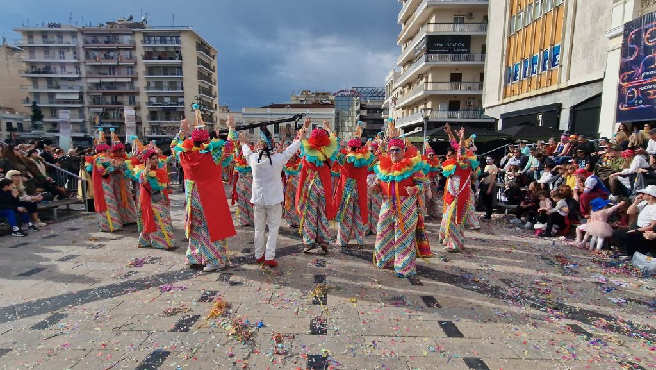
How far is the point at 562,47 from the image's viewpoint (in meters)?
14.9

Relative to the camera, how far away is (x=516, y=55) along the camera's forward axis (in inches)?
748

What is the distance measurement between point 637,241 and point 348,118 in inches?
2161

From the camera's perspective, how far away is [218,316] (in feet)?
10.9

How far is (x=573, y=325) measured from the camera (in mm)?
3248

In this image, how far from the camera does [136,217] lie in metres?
7.40

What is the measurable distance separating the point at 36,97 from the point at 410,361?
6422cm

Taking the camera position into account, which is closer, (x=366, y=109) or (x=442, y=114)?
(x=442, y=114)

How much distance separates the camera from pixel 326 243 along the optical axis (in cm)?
550

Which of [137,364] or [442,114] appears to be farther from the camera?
[442,114]

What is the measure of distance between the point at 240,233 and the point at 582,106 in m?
14.9

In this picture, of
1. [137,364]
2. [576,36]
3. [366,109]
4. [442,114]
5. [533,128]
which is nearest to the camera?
[137,364]

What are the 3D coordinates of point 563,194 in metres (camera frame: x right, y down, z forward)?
(4.81, 0.20, 6.71)

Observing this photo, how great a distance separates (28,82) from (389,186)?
6381cm

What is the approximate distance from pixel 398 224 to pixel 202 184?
2.72 meters

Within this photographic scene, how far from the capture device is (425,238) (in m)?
4.48

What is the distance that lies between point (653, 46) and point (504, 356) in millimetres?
11544

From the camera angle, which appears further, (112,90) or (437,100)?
(112,90)

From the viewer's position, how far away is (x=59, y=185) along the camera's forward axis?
30.2 ft

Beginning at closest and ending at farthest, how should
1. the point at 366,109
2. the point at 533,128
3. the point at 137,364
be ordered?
the point at 137,364 < the point at 533,128 < the point at 366,109

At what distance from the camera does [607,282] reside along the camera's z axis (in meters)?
4.38

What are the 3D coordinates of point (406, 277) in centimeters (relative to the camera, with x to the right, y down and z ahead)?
(105, 124, 441)

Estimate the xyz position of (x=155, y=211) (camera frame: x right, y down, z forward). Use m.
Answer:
(-2.91, 0.44, 5.53)
